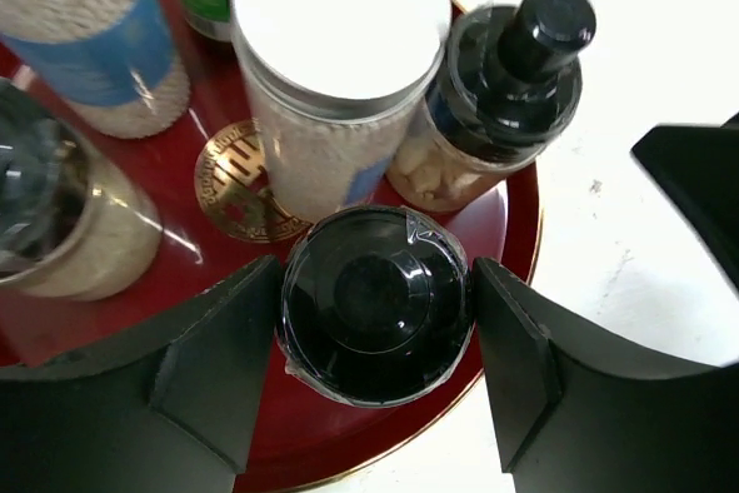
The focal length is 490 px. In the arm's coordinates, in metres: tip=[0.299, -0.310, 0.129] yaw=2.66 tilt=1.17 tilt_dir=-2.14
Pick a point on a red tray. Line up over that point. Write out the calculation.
Red tray: at (313, 439)
Spot straight below the gripper: (375, 269)
Error right in the picture ≈ -0.010 m
Error up in the picture ≈ -0.066 m
Picture right, in the arm's axes = (cos(yaw), sin(yaw)) = (cos(2.66), sin(2.66)) = (-0.886, 0.463)
Picture up, in the arm's axes = (-sin(yaw), cos(yaw)) = (-0.463, -0.886)
Move = error right * picture right + error up * picture up = -0.010 * (-0.886, 0.463) + (-0.066) * (-0.463, -0.886) = (0.039, 0.054) m
Goal = tip + move = (0.299, -0.310) + (0.039, 0.054) = (0.338, -0.256) m
Distance to move = sqrt(0.039^2 + 0.054^2) = 0.067 m
Already lined up (within 0.02 m)? 0.067 >= 0.02, so no
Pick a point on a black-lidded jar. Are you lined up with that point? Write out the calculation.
Black-lidded jar: at (377, 319)
Spot straight below the gripper: (375, 269)
Error right in the picture ≈ -0.003 m
Error up in the picture ≈ -0.016 m
Picture right, in the arm's axes = (cos(yaw), sin(yaw)) = (cos(2.66), sin(2.66)) = (-0.886, 0.463)
Picture up, in the arm's axes = (-sin(yaw), cos(yaw)) = (-0.463, -0.886)
Move = error right * picture right + error up * picture up = -0.003 * (-0.886, 0.463) + (-0.016) * (-0.463, -0.886) = (0.010, 0.013) m
Goal = tip + move = (0.299, -0.310) + (0.010, 0.013) = (0.309, -0.297) m
Distance to move = sqrt(0.010^2 + 0.013^2) = 0.016 m
Lined up (within 0.02 m)? 0.016 < 0.02, so yes
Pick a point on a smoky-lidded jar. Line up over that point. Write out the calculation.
Smoky-lidded jar: at (504, 94)
Spot straight below the gripper: (375, 269)
Error right in the picture ≈ 0.045 m
Error up in the picture ≈ 0.063 m
Picture right, in the arm's axes = (cos(yaw), sin(yaw)) = (cos(2.66), sin(2.66)) = (-0.886, 0.463)
Picture up, in the arm's axes = (-sin(yaw), cos(yaw)) = (-0.463, -0.886)
Move = error right * picture right + error up * picture up = 0.045 * (-0.886, 0.463) + 0.063 * (-0.463, -0.886) = (-0.069, -0.035) m
Goal = tip + move = (0.299, -0.310) + (-0.069, -0.035) = (0.230, -0.345) m
Distance to move = sqrt((-0.069)^2 + (-0.035)^2) = 0.077 m
Already lined up (within 0.02 m)? 0.077 >= 0.02, so no
